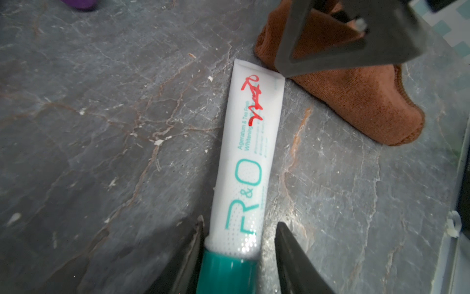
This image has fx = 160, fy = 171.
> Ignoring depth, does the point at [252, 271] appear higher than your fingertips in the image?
No.
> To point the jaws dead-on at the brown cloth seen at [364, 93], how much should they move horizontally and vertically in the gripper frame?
10.7 cm right, then 6.1 cm up.
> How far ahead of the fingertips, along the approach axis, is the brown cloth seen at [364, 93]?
About 7.7 cm.
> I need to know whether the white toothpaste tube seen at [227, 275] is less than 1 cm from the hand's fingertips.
No.
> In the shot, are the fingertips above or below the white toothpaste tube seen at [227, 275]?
Above.
